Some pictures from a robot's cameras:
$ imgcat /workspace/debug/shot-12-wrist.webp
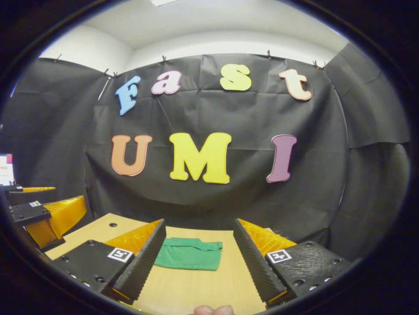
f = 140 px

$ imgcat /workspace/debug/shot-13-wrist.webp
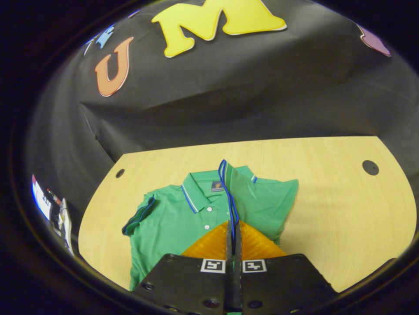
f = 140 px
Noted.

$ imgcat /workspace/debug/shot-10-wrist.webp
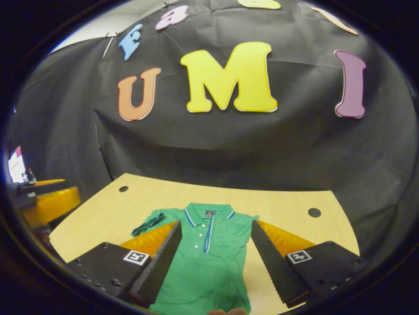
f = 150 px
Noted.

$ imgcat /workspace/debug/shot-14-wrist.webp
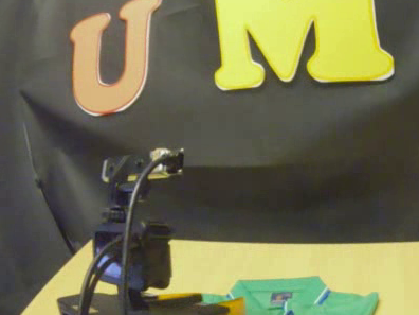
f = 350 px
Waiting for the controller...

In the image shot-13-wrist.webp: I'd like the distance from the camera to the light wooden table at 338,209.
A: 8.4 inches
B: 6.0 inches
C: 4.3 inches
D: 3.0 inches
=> B
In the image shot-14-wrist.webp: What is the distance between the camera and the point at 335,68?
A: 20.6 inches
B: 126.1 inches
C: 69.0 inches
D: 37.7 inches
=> A
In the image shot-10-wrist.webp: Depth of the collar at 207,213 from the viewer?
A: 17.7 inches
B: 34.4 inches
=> A
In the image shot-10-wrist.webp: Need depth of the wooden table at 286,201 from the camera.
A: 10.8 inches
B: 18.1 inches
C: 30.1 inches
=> B
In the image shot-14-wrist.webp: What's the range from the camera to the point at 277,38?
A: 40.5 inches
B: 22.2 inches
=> B
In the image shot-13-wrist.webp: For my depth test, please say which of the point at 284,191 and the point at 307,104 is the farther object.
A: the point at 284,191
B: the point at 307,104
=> B
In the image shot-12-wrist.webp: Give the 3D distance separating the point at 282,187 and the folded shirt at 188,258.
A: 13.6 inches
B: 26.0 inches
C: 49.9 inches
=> B
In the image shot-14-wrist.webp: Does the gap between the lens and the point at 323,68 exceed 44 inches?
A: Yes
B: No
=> B
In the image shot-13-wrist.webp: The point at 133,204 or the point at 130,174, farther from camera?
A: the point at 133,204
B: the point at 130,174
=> B
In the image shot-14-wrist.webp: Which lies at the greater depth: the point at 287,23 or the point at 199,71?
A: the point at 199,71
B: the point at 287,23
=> A
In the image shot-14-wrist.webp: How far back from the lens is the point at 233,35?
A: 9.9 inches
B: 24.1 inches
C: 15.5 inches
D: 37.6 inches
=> B
